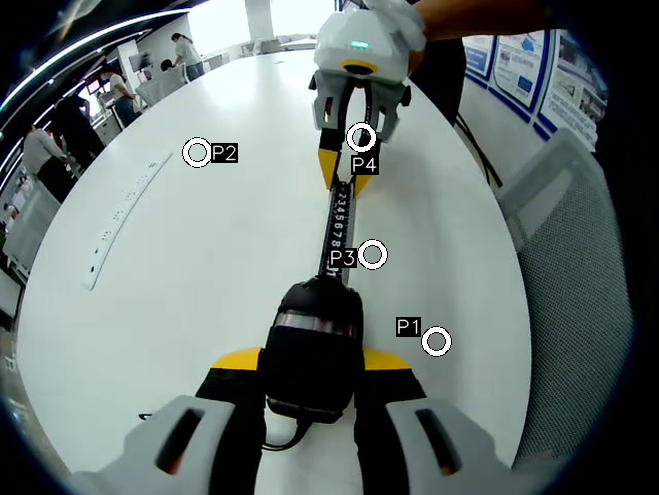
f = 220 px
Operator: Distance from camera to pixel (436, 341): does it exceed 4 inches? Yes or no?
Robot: Yes
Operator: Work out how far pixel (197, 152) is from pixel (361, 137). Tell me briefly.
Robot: The distance from pixel (197, 152) to pixel (361, 137) is 11.7 inches.
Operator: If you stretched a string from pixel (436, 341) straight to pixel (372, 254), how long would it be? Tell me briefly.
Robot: Going straight from pixel (436, 341) to pixel (372, 254) covers 4.0 inches.
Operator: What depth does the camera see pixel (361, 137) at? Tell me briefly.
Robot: Measured from the camera, pixel (361, 137) is 7.7 inches away.
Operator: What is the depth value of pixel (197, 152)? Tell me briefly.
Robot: The distance from the camera to pixel (197, 152) is 12.5 inches.
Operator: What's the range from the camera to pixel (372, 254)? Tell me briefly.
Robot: The camera sees pixel (372, 254) at a depth of 8.0 inches.
